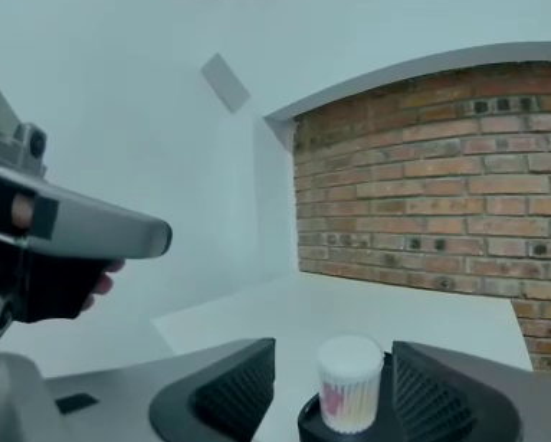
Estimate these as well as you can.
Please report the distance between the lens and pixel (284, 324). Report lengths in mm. I'd estimate 494 mm.
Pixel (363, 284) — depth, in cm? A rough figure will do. That's 69 cm.
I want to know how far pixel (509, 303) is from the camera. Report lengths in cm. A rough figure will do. About 33 cm from the camera.
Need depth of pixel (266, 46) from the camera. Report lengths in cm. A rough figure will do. Maybe 82 cm.
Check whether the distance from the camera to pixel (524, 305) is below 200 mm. no
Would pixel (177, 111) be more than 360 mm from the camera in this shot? yes
